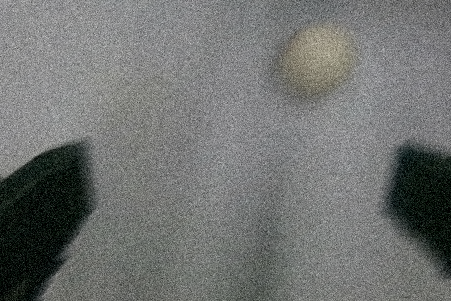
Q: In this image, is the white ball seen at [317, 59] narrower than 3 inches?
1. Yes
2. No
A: 1
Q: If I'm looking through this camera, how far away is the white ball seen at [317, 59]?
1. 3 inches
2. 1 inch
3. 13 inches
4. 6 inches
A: 4
